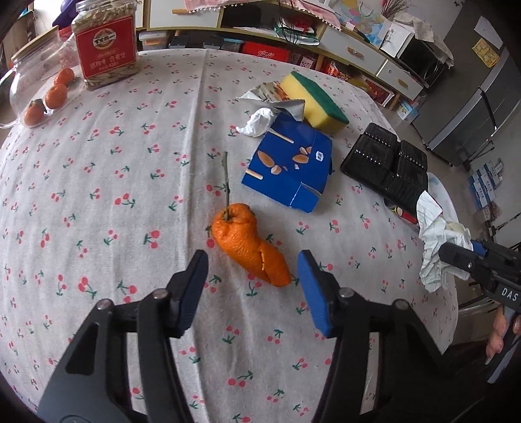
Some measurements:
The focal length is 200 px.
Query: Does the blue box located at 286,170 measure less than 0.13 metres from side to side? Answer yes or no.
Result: yes
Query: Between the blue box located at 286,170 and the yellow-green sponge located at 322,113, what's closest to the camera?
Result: The blue box is the nearer one.
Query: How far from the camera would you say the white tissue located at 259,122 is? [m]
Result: I'd estimate 0.179 metres.
